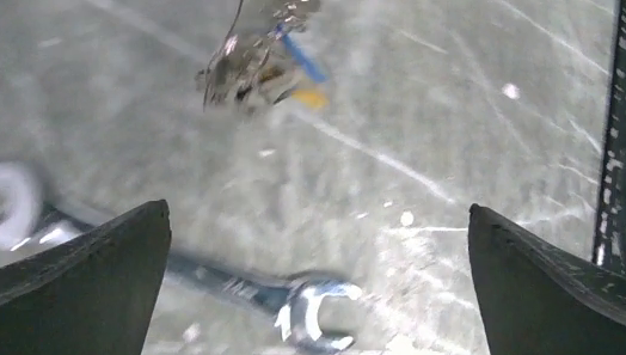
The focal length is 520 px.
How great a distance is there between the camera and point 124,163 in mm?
290

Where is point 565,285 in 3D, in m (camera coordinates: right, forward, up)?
(0.043, 0.087, -0.018)

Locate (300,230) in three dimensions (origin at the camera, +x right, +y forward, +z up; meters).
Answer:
(-0.007, 0.307, -0.031)

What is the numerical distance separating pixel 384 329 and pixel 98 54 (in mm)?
230

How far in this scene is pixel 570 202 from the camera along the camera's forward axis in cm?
33.5

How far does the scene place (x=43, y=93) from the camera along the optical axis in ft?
0.924

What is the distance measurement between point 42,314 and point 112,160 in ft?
0.697

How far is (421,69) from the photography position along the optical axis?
0.314 m

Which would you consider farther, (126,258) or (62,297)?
(126,258)

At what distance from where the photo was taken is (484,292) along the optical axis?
0.425ft

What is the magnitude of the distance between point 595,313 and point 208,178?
24.5 cm

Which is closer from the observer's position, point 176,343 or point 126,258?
point 126,258

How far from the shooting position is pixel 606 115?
0.336m

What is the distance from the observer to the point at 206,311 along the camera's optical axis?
30.1 centimetres

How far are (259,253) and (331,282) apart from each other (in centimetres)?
4.6

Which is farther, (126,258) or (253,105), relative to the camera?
(253,105)

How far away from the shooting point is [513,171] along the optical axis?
0.327 metres

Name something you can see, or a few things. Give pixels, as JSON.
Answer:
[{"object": "keys", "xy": [253, 69]}]
